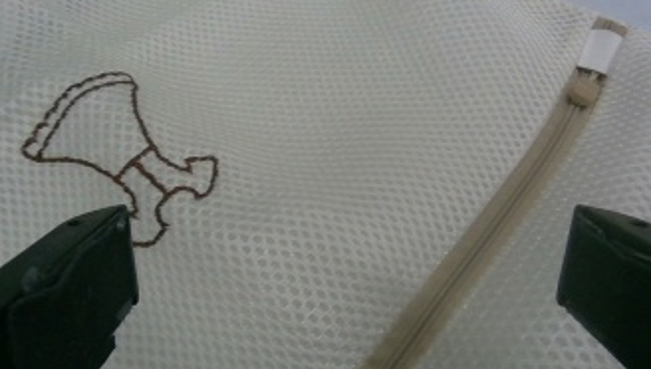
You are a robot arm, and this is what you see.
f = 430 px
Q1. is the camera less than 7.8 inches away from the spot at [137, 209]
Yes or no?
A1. Yes.

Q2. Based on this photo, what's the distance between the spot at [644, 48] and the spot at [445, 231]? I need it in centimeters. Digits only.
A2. 13.7

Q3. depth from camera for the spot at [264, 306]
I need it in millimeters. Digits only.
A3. 141

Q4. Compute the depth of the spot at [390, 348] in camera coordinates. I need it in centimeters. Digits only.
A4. 13.6

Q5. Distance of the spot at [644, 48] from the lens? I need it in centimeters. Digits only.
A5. 20.3

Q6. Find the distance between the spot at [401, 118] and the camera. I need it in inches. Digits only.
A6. 7.3

